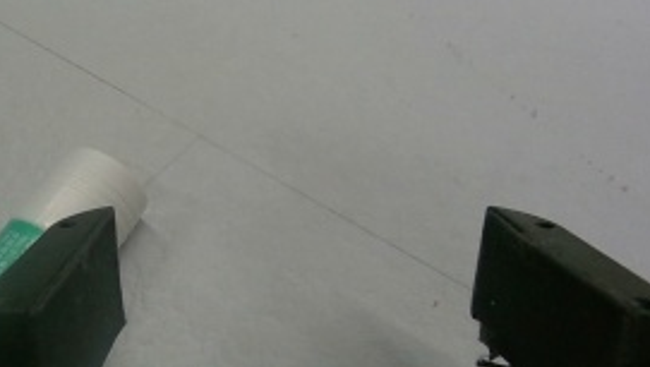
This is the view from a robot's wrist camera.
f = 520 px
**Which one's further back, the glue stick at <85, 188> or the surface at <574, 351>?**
glue stick at <85, 188>

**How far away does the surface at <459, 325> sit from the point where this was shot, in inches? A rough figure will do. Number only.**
5

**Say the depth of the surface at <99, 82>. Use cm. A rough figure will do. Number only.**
18

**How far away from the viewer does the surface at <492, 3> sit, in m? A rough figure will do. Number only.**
0.22

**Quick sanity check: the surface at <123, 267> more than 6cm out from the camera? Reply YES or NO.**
YES.

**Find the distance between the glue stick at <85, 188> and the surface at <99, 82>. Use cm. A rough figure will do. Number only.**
7

